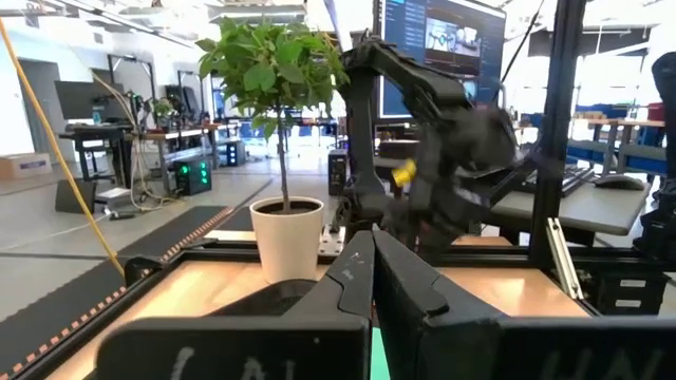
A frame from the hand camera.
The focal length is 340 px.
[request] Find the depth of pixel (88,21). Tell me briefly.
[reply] Estimated at 4.69 m.
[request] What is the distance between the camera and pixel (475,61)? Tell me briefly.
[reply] Somewhere near 1.25 m.
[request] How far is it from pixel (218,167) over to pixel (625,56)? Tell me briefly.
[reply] approx 6.27 m
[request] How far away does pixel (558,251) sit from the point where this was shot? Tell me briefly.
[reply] Roughly 0.62 m.
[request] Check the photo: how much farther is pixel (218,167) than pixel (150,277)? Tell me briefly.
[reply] by 4.92 m
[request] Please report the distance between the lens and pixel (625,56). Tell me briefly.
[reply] It's 4.80 m away.
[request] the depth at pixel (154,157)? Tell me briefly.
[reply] Around 4.31 m.
